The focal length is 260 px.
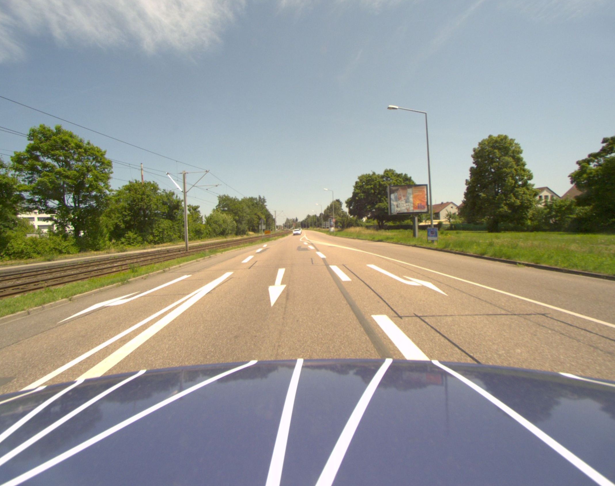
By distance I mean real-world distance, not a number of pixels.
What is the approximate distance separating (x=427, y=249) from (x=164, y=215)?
123 feet

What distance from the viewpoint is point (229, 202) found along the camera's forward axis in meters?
70.9

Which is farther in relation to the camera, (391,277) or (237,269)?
(237,269)

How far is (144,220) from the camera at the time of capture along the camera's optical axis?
32.6m

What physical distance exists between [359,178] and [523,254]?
59.6m

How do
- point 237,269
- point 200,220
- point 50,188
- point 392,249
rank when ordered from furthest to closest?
point 200,220
point 50,188
point 392,249
point 237,269

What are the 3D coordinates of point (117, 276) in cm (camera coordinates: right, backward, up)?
(-885, -1209, -152)

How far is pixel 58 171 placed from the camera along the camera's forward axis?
20846 mm

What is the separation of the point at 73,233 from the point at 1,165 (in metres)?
7.83

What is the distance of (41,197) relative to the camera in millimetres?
21553

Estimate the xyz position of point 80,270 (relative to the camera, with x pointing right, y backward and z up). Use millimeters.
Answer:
(-12327, -14020, -1462)

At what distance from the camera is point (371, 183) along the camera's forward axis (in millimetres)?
60237

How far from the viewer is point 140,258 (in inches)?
738

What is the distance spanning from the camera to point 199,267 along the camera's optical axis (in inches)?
507

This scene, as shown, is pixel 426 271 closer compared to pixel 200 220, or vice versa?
pixel 426 271

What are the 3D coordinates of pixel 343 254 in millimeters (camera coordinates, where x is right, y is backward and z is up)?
(2137, -15779, -678)

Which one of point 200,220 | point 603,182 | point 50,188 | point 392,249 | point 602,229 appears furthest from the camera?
point 200,220

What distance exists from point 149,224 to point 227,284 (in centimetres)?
3199

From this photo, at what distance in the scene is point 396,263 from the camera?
39.8 feet

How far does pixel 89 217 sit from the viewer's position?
82.4 ft

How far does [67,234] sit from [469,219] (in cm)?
5237

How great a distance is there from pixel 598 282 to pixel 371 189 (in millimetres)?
53639

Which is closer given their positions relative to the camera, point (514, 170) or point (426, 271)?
point (426, 271)
